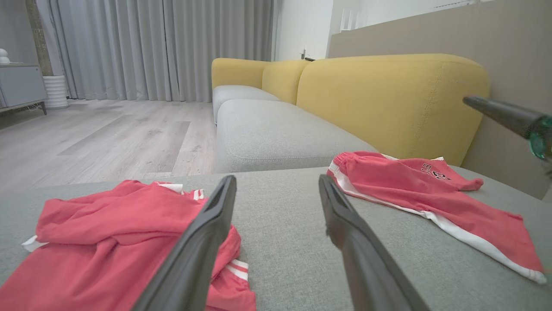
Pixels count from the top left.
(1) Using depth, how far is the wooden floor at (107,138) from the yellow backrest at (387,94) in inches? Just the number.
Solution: 73.3
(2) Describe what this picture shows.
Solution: Two dark gripper fingers reach over a grey seat with red and white garments on it, with a yellow-backed sofa, a pale wooden floor and grey curtains beyond.
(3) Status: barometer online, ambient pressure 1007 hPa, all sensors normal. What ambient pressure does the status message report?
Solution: 1007 hPa
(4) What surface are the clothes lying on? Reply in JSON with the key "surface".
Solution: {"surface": "grey sofa seat"}
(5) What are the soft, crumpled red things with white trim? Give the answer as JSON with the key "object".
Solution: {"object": "clothes"}
